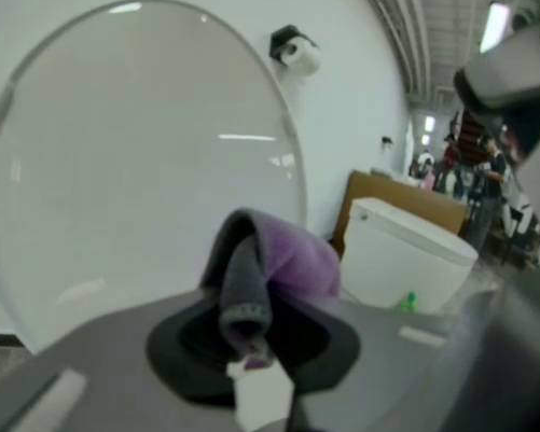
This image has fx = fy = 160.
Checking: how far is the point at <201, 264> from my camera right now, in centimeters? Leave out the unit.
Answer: 17.6
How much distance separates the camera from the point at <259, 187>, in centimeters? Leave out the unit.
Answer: 20.1
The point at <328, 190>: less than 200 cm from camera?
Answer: Yes.
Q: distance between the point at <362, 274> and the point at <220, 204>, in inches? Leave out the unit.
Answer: 35.4
